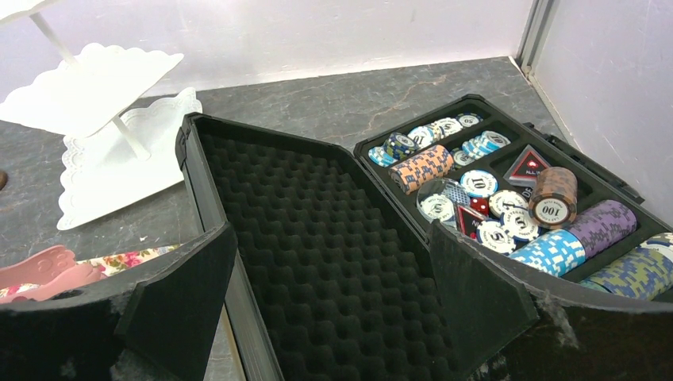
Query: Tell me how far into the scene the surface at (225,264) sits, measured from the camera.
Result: 13.4 centimetres.
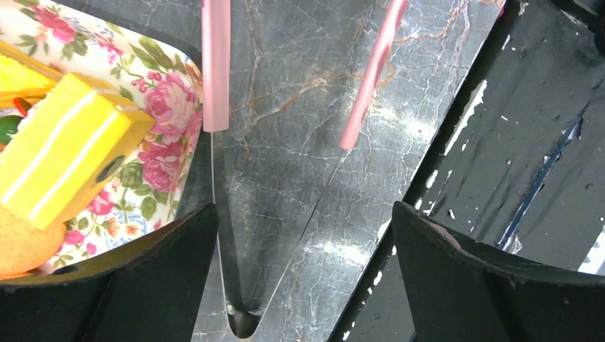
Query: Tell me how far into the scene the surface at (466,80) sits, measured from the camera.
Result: 17.0 centimetres.
